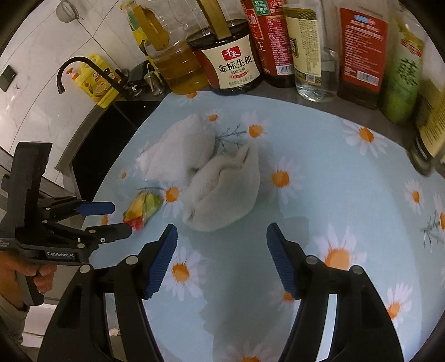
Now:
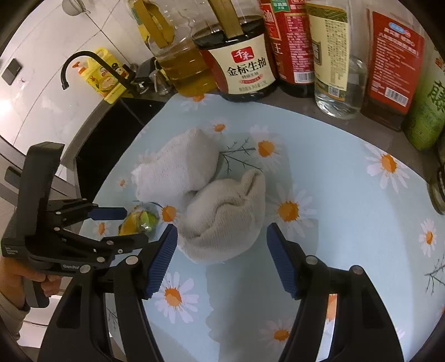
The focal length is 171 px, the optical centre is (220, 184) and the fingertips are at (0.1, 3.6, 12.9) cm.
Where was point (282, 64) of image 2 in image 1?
[265, 60]
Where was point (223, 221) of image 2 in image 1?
[223, 190]
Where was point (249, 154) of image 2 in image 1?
[241, 137]
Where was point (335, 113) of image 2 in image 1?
[314, 98]
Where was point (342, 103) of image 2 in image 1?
[320, 89]
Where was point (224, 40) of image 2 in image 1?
[215, 42]
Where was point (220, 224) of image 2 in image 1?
[221, 193]
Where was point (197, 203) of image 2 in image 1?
[198, 181]
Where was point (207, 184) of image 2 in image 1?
[206, 163]
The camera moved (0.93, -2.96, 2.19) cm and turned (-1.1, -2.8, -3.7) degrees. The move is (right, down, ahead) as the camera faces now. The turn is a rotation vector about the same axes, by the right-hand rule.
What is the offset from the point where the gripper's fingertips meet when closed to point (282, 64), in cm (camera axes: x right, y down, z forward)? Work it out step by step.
Same point in image 1: (265, 60)
Lens distortion: too large to triangulate
Estimated depth ≈ 16.4 cm
Right of the camera ≈ 7.8 cm
Down from the camera ≈ -14.9 cm
Offset = (right, down, depth) - fingertips = (7.8, -14.9, 16.4) - (0.1, 3.6, 12.9) = (7.7, -18.5, 3.5) cm
If I closed now, would that point be between the fingertips? no
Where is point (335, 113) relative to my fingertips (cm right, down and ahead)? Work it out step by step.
Same point in image 1: (314, 98)
Lens distortion: too large to triangulate
Estimated depth ≈ 15.9 cm
Right of the camera ≈ 13.8 cm
Down from the camera ≈ -8.5 cm
Offset = (right, down, depth) - fingertips = (13.8, -8.5, 15.9) - (0.1, 3.6, 12.9) = (13.7, -12.1, 3.0) cm
If I closed now, would that point be between the fingertips? no
